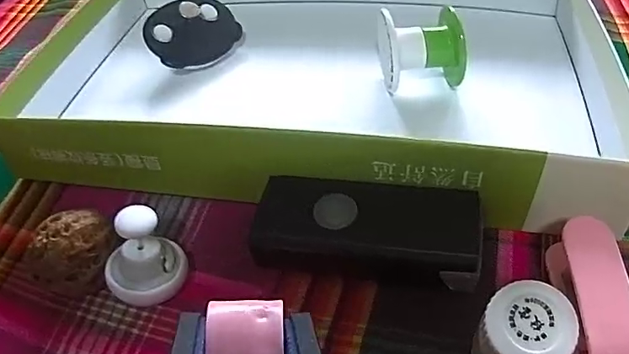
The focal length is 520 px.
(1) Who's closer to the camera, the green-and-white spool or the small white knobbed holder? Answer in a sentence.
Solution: The small white knobbed holder sits closer.
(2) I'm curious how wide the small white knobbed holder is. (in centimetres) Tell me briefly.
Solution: Looks like 2.4 centimetres.
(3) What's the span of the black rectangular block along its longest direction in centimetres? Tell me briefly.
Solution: Best guess, 6.5 centimetres.
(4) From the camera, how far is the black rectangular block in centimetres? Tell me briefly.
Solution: Roughly 13.9 centimetres.
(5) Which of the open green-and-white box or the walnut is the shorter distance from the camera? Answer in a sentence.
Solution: The open green-and-white box is closest.
